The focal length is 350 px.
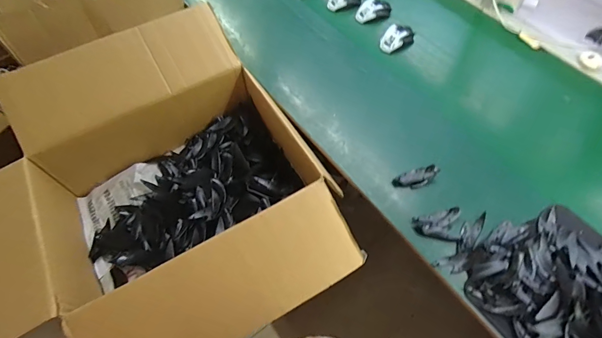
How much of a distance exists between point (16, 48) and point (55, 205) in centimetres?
53.0

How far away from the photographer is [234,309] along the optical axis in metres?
0.64

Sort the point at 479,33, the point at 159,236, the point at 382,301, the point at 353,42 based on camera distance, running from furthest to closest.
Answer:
1. the point at 382,301
2. the point at 479,33
3. the point at 353,42
4. the point at 159,236

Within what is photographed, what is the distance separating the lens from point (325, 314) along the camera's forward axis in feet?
4.54

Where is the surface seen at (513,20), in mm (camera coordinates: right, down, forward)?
(623, -435, 1026)

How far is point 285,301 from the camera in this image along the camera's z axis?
648 millimetres

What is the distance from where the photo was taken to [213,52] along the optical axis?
85.0 cm

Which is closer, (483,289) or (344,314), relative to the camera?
(483,289)

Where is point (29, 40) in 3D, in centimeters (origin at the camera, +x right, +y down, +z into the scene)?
(-77.8, -36.8, 100.4)

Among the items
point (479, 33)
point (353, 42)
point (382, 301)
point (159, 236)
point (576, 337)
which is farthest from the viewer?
point (382, 301)

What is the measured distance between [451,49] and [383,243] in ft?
2.54

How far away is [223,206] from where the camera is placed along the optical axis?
2.478ft

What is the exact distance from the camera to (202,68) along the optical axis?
0.85 metres

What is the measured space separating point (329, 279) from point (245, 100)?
1.551 ft

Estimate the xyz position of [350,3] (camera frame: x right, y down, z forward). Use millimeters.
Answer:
(154, -519, 1095)

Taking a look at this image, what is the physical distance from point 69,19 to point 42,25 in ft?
0.23

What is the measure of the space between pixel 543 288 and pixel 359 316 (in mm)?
818

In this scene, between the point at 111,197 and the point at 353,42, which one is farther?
the point at 353,42

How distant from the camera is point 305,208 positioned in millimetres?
654

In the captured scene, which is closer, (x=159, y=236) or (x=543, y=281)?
(x=543, y=281)

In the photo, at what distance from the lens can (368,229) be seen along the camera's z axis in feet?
4.76

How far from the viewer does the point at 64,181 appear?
31.34 inches

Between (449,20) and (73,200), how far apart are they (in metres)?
1.27
